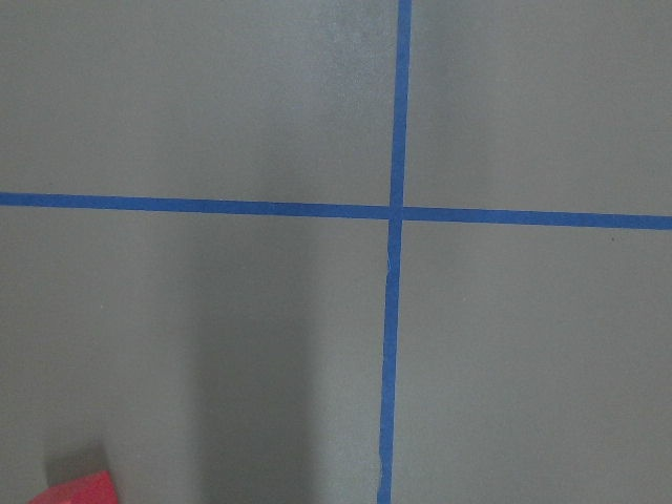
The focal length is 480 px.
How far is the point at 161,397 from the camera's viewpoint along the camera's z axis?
0.37 metres

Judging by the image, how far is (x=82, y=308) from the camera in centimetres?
37.4

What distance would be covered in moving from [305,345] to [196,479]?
13.1cm

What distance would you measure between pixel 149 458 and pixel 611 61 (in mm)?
461

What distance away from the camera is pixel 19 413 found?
1.225 ft

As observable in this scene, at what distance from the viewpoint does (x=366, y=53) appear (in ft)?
1.21

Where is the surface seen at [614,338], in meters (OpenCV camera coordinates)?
(0.208, 0.066, 0.361)

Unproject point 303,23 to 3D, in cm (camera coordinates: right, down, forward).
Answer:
(-2.5, -17.4, 37.2)

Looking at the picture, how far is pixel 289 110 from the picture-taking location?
1.218 ft

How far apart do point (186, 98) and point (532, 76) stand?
0.27 m

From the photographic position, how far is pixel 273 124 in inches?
14.63

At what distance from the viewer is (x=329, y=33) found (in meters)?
0.37

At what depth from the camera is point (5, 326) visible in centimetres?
37.6

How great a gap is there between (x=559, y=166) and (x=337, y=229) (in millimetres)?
173

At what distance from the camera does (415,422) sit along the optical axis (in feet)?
1.20

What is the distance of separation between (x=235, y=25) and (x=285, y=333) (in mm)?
240

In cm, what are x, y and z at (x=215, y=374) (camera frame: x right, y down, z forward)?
(-9.2, 9.5, 37.0)

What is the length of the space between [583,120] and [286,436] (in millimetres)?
327
